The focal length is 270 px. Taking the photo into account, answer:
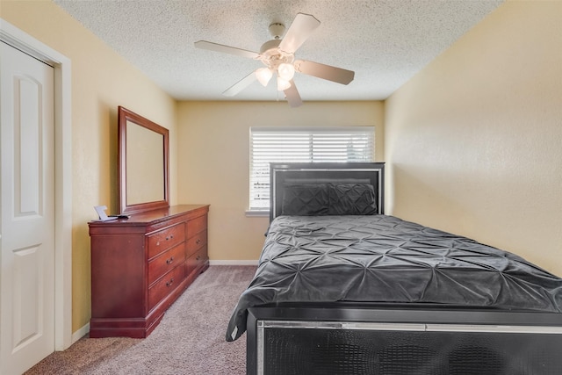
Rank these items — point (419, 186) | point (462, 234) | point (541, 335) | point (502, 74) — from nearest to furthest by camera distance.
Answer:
point (541, 335), point (502, 74), point (462, 234), point (419, 186)

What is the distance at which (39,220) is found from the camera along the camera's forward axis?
179 cm

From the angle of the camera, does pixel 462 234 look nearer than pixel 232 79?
Yes

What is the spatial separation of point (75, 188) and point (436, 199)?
3.05 metres

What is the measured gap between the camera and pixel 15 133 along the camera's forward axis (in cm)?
164

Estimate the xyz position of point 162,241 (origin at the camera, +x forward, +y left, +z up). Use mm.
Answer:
(2428, 1055, -487)

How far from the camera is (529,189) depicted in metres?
1.57

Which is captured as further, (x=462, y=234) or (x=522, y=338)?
(x=462, y=234)

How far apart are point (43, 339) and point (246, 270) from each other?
218cm

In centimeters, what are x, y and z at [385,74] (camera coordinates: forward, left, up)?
(298, -114, 124)

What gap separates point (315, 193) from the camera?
11.0ft

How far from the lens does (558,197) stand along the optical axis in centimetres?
140

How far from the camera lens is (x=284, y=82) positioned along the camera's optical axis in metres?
1.99

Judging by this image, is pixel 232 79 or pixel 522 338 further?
pixel 232 79

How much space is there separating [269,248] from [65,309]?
1.54 metres

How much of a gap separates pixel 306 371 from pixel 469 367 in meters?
0.68

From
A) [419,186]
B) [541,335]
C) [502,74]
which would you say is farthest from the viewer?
[419,186]

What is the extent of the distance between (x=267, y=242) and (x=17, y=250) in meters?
1.53

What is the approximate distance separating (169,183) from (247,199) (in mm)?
1080

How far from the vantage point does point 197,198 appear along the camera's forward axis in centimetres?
398

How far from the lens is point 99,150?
91.4 inches

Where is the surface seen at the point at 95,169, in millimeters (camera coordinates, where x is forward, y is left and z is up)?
(2256, 1542, 146)

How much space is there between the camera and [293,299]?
3.95 ft
